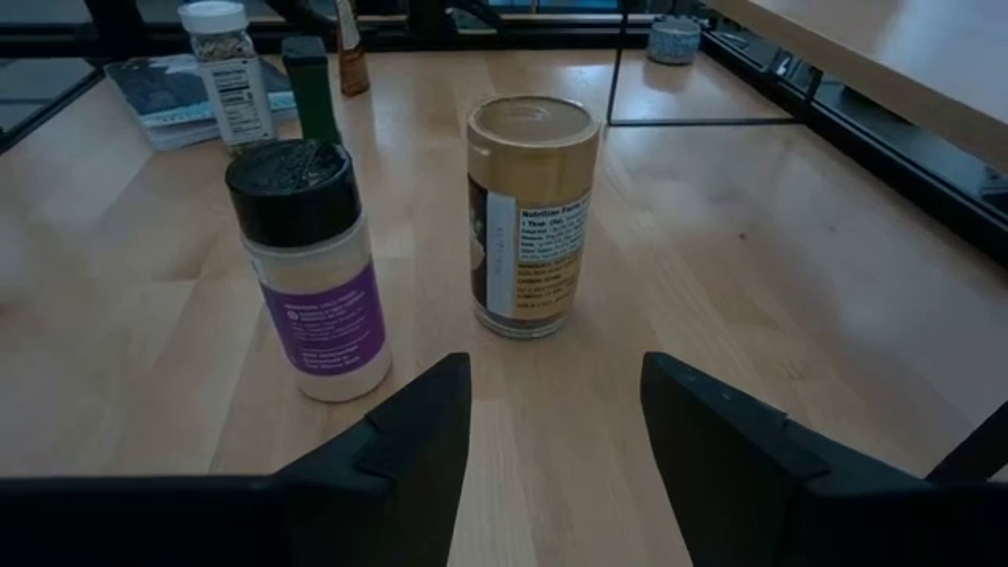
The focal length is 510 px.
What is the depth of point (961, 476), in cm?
15.4
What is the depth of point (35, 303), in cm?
28.6
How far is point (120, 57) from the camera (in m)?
0.60
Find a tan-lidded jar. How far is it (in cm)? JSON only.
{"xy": [533, 133], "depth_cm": 22.3}
